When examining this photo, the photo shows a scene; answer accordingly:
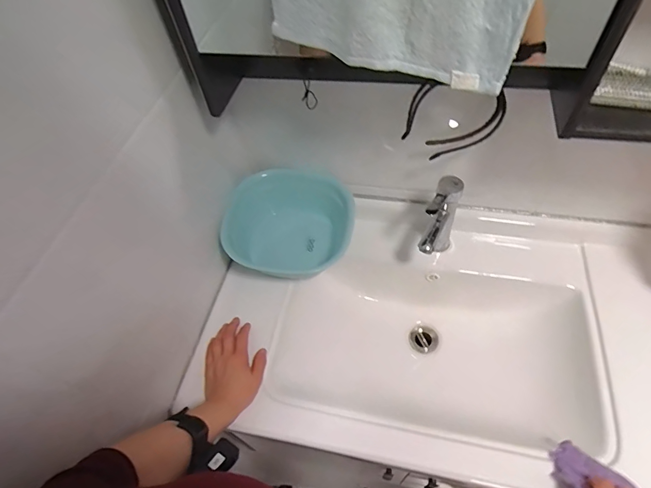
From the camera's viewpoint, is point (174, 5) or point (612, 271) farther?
point (612, 271)

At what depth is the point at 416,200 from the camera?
31.30 inches

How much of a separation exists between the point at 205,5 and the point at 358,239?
46.5 cm

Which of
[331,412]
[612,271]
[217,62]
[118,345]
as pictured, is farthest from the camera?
[612,271]

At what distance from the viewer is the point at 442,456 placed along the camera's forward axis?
22.67 inches

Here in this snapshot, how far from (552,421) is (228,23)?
920 millimetres

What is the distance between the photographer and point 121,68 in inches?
15.57

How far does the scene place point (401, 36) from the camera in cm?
43.4

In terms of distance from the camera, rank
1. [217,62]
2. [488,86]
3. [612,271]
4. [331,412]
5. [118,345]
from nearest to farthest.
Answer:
[488,86]
[217,62]
[118,345]
[331,412]
[612,271]

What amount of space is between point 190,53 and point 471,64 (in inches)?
14.18

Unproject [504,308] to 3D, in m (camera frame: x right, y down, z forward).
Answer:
(0.345, 0.125, 0.763)

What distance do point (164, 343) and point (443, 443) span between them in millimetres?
456

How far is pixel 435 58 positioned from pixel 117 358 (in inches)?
23.21

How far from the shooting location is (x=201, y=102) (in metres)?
0.633

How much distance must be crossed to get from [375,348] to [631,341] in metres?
0.431

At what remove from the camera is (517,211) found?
2.496 ft

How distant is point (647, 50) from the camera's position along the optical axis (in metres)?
0.523

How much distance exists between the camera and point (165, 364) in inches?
25.37

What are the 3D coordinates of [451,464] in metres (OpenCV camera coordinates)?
(0.181, 0.318, 0.571)

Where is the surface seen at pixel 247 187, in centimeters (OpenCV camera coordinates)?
(-15.2, -11.1, 77.7)

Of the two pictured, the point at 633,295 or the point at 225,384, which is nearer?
the point at 225,384

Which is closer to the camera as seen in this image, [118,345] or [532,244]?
[118,345]

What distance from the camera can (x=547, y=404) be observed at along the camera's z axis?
72.6cm
